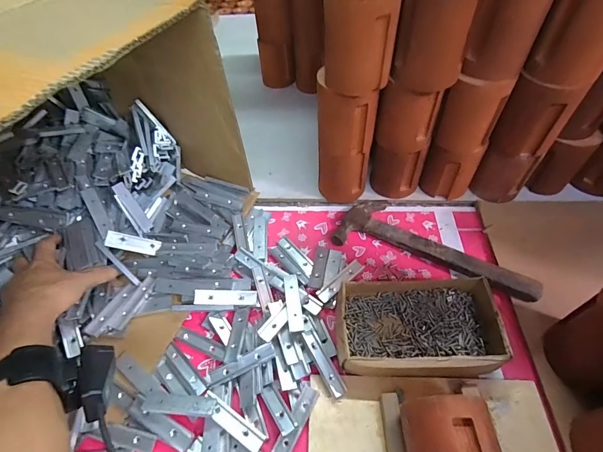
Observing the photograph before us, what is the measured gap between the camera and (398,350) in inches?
15.58

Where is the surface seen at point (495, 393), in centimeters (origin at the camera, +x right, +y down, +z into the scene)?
(21.3, 18.4, 36.6)

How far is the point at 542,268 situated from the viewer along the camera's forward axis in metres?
0.51

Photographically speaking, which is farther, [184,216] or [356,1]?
[184,216]

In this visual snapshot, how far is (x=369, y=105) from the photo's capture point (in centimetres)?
41.2

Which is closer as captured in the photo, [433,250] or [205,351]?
[205,351]

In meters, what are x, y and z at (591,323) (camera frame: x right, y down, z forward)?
(0.278, 0.094, 0.320)

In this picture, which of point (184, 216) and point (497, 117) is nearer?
point (497, 117)

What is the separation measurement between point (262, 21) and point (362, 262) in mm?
526

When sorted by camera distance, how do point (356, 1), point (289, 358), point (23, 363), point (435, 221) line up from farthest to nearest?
1. point (435, 221)
2. point (289, 358)
3. point (356, 1)
4. point (23, 363)

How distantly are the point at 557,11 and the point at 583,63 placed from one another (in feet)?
0.20

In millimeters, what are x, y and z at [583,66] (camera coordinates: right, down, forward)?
(296, -168, 350)

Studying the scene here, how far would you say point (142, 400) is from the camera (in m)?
0.36

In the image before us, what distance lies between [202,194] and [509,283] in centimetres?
46.0

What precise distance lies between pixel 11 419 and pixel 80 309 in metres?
0.20

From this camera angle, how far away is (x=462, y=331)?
396 mm

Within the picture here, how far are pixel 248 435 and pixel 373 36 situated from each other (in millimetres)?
426

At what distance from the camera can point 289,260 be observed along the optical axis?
0.49 metres

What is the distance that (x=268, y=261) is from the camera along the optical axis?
491mm

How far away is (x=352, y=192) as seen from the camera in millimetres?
529

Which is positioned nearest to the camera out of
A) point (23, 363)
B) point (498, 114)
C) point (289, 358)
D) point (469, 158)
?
point (23, 363)

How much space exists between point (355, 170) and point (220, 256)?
23.4cm

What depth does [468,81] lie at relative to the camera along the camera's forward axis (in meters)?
0.39
